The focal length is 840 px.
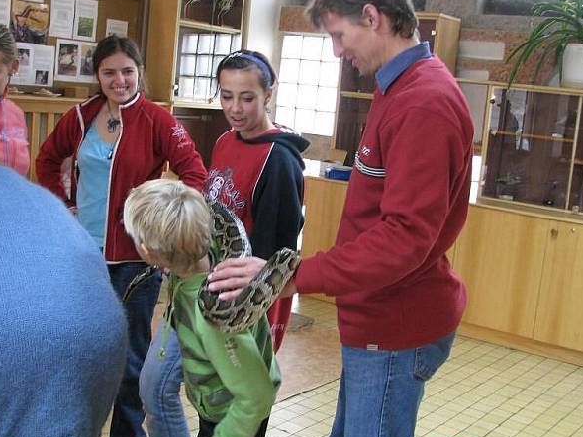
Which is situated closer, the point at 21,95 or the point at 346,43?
the point at 346,43

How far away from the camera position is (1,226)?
65.0 inches

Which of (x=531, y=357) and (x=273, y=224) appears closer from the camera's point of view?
(x=273, y=224)

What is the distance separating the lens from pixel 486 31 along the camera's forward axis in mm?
6749

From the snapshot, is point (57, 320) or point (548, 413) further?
point (548, 413)

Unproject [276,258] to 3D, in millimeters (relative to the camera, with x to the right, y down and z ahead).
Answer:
(-34, 93, 1932)

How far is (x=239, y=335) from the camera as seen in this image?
78.0 inches

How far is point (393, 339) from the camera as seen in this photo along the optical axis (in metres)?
2.01

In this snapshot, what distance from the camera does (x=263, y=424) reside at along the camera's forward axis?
2.29 metres

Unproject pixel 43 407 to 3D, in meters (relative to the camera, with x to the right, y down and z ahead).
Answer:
(-0.48, 0.37, 1.61)

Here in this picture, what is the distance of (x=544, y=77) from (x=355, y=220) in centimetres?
478

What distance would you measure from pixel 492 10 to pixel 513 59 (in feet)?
1.70

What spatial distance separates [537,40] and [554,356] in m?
2.25

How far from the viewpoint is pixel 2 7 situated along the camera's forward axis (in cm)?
552

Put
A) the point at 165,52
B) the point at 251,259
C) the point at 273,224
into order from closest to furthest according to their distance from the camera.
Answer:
the point at 251,259
the point at 273,224
the point at 165,52

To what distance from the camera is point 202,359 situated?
208cm

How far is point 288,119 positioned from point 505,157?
261cm

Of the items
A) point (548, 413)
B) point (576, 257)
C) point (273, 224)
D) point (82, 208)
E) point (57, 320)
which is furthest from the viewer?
point (576, 257)

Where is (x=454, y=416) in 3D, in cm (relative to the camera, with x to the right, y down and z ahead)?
(84, 102, 430)

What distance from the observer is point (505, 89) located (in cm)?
605

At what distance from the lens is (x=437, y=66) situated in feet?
6.62

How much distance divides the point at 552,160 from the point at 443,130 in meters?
4.37

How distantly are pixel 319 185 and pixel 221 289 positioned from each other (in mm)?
4721
